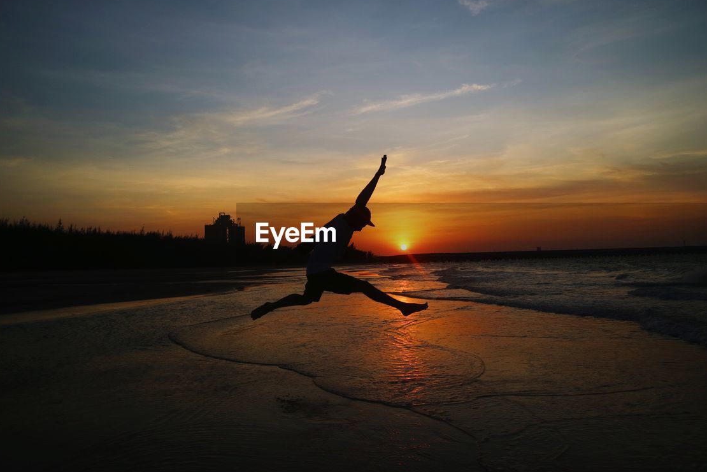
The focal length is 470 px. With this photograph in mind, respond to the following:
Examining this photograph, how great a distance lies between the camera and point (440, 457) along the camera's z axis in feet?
13.3

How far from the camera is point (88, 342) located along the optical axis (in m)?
9.12

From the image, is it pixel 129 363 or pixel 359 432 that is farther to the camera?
pixel 129 363

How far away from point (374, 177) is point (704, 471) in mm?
4933

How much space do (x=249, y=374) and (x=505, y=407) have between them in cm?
359

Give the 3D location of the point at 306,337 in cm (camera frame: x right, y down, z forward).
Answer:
(-96, 210, 978)

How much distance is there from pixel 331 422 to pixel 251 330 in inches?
238

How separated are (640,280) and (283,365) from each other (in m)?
23.4

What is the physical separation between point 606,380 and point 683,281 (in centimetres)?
2122

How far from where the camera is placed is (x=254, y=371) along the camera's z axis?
7.09 metres

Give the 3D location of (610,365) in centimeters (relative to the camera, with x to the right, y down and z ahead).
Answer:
(384, 194, 705)

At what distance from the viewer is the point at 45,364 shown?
7308 mm

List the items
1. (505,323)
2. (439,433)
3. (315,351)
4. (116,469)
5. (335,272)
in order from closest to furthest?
(116,469) < (439,433) < (335,272) < (315,351) < (505,323)

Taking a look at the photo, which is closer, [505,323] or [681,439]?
[681,439]

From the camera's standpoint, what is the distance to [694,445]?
13.8 ft

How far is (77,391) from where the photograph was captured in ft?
19.6

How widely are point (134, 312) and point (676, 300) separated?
16535 mm

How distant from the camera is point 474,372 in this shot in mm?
6831

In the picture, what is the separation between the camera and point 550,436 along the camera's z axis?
445cm

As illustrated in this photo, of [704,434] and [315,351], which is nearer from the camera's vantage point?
[704,434]

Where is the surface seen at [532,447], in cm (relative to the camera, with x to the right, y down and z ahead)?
(160, 189, 423)

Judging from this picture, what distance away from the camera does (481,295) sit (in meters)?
19.4

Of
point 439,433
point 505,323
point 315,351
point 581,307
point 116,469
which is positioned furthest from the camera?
point 581,307
